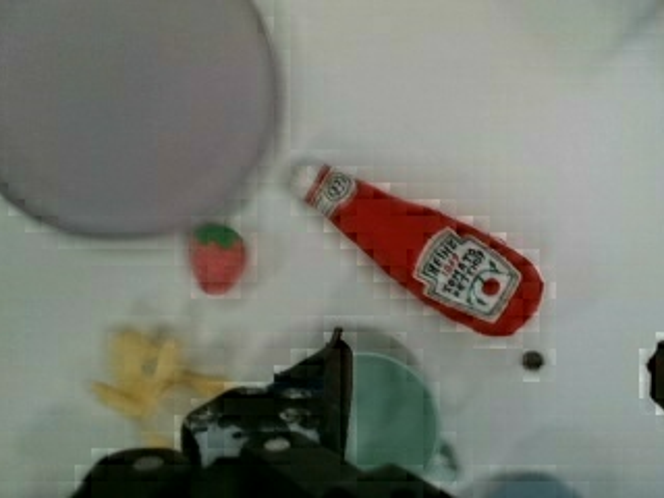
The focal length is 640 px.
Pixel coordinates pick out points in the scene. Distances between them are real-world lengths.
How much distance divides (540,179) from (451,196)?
0.07m

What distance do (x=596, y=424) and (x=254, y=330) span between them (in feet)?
0.94

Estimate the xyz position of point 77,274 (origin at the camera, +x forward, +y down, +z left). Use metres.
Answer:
(0.544, 0.021, 0.209)

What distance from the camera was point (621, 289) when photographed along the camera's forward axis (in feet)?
1.65

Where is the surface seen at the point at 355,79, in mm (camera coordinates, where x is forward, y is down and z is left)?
(541, -144, -20)

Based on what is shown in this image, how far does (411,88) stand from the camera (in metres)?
0.54

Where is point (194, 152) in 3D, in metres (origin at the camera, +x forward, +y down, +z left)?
(0.496, -0.074, 0.105)

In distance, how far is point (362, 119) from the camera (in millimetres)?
538

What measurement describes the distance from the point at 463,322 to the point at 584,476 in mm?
161

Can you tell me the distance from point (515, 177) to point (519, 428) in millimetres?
204

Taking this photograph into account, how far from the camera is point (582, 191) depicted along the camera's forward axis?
1.680 ft

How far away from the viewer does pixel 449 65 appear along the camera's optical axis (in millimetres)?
534

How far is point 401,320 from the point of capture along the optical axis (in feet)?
1.72

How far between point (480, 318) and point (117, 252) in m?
0.30

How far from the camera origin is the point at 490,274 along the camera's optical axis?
47.8cm

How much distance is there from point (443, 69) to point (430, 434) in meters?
0.30

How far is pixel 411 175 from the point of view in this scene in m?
0.53

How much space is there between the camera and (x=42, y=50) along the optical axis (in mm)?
468
